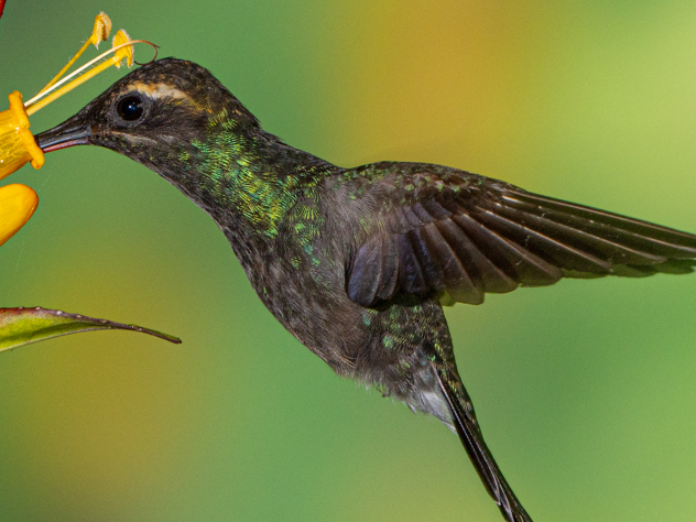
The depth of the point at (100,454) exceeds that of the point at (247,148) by 0.087 meters.
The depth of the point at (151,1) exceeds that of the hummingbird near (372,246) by 0.080 meters.
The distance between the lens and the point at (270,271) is 0.173 meters.
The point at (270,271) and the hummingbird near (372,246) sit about 0.013 meters from each other.
